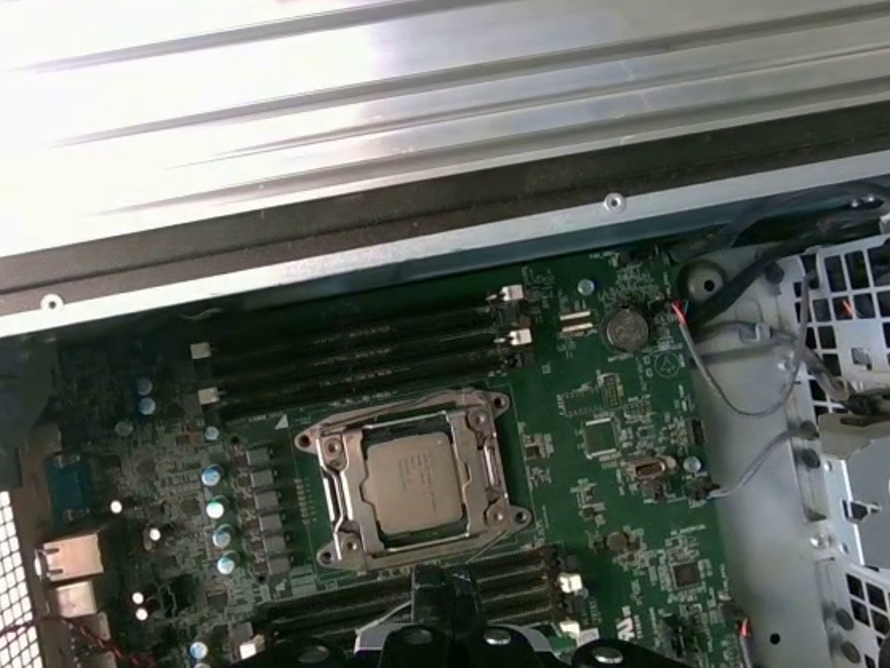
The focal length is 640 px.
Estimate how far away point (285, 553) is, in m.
0.290
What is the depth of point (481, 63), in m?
0.316
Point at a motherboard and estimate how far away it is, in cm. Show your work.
Pixel: (263, 465)
Edges: (98, 542), (704, 462)
Size in the image = √((704 − 98)² + (542 − 462)²) = 611 px
Actual size ≈ 28.1 cm
Depth = focal length × actual size / size in the image = 640 × 28.1 / 611 = 29.4 cm
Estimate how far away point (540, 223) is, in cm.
15.4
